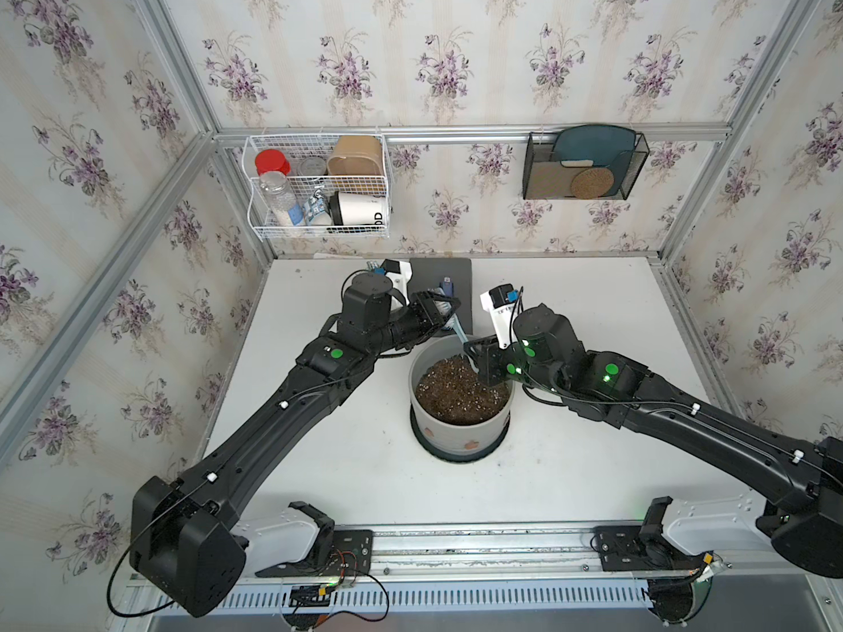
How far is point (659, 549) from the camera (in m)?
0.646
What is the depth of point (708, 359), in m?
1.063
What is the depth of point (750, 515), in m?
0.504
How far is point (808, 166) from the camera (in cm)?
81.4
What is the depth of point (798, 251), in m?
0.842
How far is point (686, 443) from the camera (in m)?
0.465
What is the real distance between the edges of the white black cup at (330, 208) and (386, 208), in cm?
12.3
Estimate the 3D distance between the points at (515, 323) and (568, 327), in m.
0.067
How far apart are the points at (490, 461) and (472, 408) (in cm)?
12.4
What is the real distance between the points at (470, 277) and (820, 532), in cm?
86.2
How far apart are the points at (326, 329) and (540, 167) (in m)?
0.619
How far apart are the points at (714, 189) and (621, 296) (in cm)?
35.3
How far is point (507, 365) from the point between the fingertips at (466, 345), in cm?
12.2
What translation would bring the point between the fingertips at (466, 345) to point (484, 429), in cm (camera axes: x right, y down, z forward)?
3.2, 14.9, 1.4
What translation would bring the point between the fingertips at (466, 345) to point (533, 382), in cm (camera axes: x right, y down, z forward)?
8.9, 3.6, -13.4
